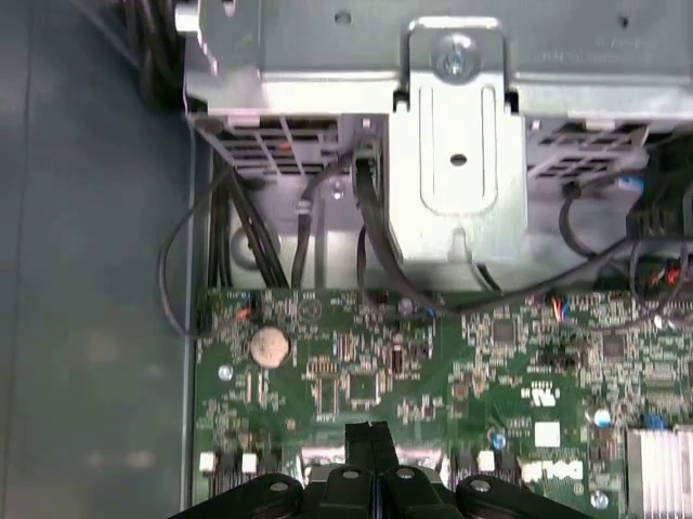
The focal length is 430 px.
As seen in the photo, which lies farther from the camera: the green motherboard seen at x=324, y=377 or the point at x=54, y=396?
The green motherboard seen at x=324, y=377
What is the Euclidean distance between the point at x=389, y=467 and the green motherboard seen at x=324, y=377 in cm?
11.3 cm
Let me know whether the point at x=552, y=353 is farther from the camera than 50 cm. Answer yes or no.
No
